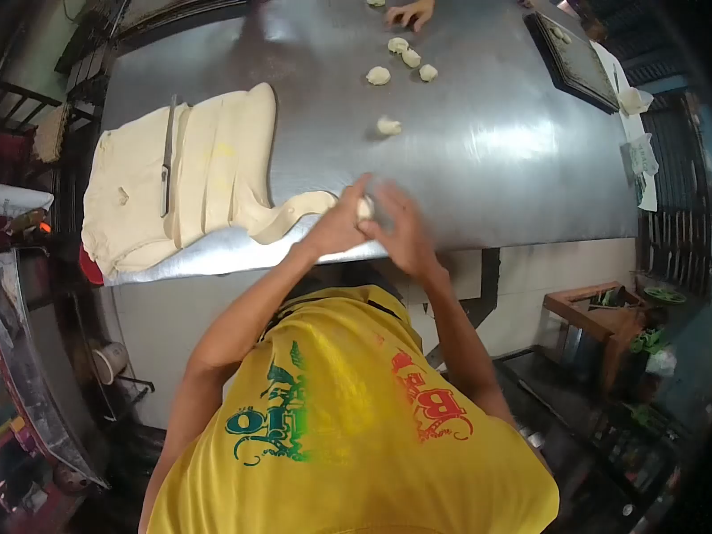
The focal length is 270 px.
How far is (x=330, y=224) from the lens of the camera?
0.412 metres

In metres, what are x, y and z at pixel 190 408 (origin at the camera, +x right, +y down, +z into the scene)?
(-0.183, 0.162, 0.236)

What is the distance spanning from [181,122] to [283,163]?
0.916 ft

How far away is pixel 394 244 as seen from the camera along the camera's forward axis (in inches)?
16.10

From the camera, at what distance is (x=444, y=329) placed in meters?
0.407

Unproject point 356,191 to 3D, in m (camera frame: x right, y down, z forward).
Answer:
(0.001, -0.122, 0.433)

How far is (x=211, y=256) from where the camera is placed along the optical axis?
53.8 centimetres

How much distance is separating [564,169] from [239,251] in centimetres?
96.0

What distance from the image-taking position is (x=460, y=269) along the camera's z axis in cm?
148.3

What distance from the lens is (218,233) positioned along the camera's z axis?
53.0 centimetres

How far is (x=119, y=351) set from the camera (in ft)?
4.152

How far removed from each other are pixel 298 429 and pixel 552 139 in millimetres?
953

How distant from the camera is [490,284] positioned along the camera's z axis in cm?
157.5

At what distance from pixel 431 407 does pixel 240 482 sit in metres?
0.166

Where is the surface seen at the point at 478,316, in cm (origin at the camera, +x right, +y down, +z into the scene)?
(79.4, 30.9, 160.2)

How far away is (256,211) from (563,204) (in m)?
0.852

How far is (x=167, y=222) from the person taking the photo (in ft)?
1.551
